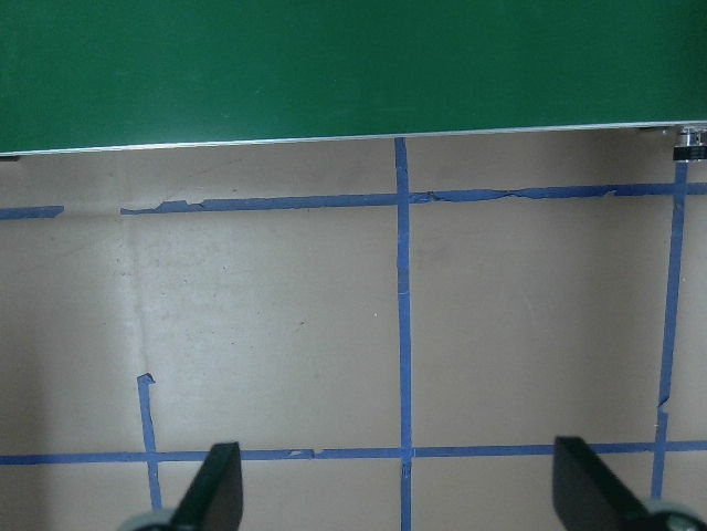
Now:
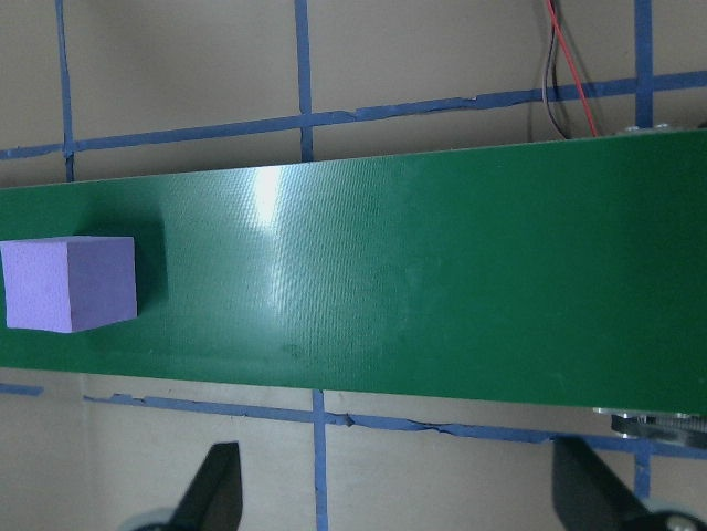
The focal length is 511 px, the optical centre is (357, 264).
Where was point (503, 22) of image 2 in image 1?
out of view
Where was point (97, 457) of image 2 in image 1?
[141, 274]
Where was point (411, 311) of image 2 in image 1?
[542, 50]
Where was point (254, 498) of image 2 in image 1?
[333, 287]
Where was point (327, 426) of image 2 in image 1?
[411, 205]
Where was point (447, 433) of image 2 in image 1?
[525, 196]
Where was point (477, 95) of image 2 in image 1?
out of view
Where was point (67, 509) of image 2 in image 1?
[101, 340]
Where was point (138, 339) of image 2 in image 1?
[248, 98]
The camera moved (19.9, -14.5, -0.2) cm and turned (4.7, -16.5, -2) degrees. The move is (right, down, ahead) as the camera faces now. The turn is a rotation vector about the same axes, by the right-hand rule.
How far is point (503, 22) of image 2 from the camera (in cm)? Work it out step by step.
Same point in image 1: out of view, so can't triangulate
Estimated depth ≈ 35.6 cm
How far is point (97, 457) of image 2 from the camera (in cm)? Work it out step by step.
Same point in image 1: (141, 274)
Lens distortion: small
Without the rotation = (141, 274) rotated by (-4.7, 16.5, 2) degrees = (298, 310)
Shift in x = 298 - 97 = 201 px
Pixels from centre = 298 - 357 = -59 px
Depth = (focal length × move right - pixels from centre × move ahead) / shift = (511 × 19.9 - (-59) × (-0.2)) / 201 = (10168.9 - 11.8) / 201 = 10157.1 / 201 = 50.5 cm
